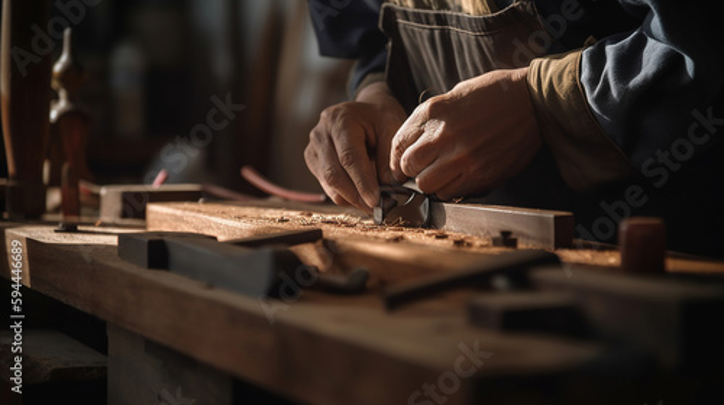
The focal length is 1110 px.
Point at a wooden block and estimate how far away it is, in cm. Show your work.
Pixel: (216, 262)
Endpoints: (119, 243), (307, 276)
Apparent size = sqrt((307 - 119)^2 + (276 - 243)^2) = 191 px
Real size: about 14.0 cm
Distance = focal length * real size / apparent size = 1110 * 14.0 / 191 = 81.4 cm
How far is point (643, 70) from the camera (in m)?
0.934
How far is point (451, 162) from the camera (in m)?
1.020
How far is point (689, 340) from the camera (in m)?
0.680
